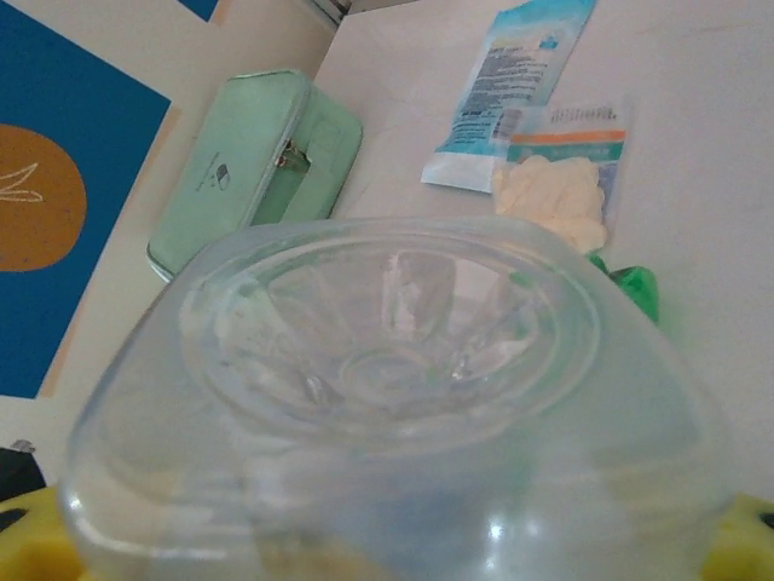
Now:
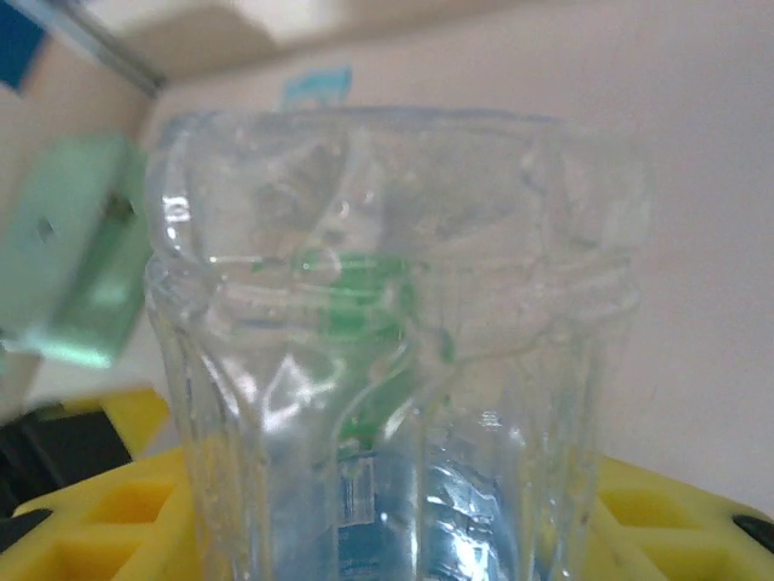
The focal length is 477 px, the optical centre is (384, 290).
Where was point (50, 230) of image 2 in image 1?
[225, 175]
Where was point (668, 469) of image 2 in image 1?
out of view
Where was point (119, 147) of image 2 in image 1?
[299, 88]
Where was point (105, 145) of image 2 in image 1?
[285, 85]
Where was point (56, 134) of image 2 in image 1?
[238, 67]
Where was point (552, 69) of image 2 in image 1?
out of view
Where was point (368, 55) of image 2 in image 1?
out of view
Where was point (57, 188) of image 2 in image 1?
[235, 129]
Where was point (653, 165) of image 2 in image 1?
out of view
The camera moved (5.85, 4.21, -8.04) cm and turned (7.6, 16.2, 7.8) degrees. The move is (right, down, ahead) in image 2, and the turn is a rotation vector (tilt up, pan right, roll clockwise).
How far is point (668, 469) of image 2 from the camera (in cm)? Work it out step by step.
Match in image 1: out of view, so can't triangulate
Estimated depth ~ 25.2 cm
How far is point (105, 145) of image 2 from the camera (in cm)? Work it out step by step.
Match in image 1: (285, 85)
Lens distortion: small
Corrected for the turn = (285, 85) rotated by (-7.6, -16.2, -7.8) degrees = (114, 164)
Parallax in y = 164 - 145 = 19 px
Pixels from centre = 164 - 290 = -126 px
Depth = (focal length * move down - pixels from centre * move ahead) / parallax = (477 * 4.21 - (-126) * (-8.04)) / 19 = (2008.17 - 1013.04) / 19 = 995.13 / 19 = 52.4 cm
